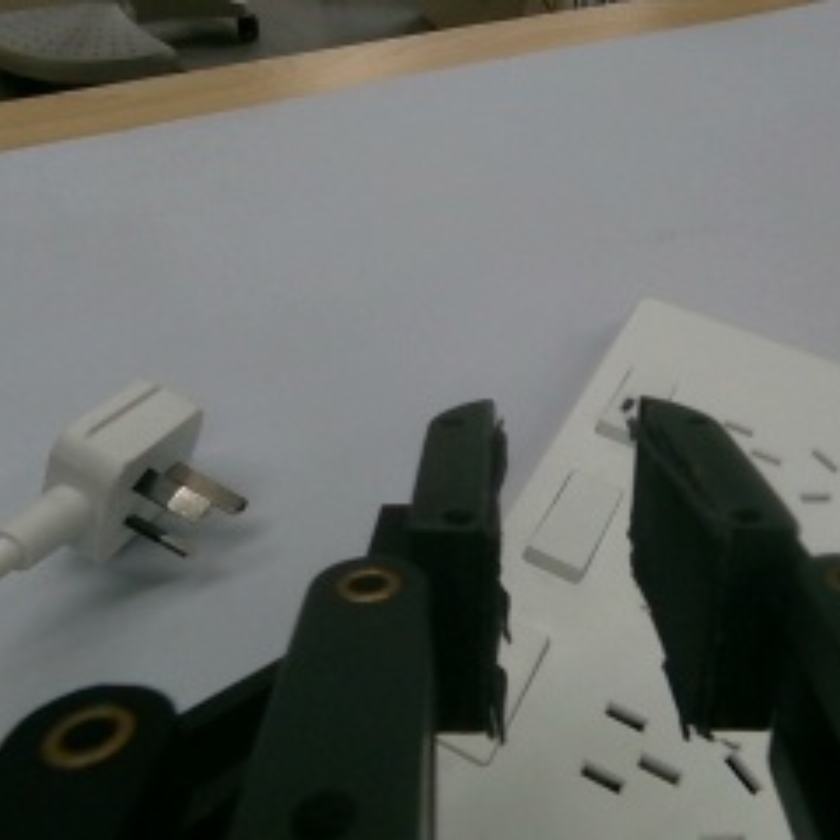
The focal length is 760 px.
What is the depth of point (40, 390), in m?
0.230
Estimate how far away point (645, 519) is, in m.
0.095
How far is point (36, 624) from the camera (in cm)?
17.8
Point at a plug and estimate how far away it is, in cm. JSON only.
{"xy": [124, 449], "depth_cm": 16.3}
